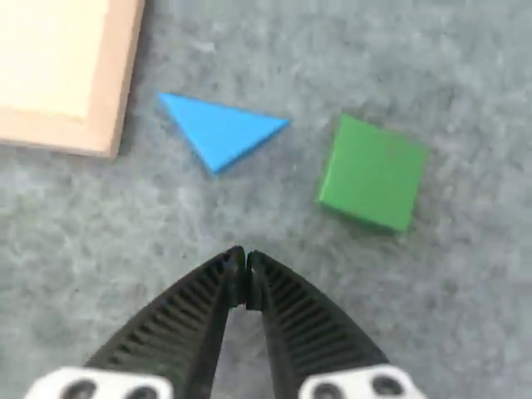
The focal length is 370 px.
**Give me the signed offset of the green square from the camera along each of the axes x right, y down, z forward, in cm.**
(3.8, -1.3, 14.0)

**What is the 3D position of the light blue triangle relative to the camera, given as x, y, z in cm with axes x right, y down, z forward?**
(-1.8, -2.4, 13.4)

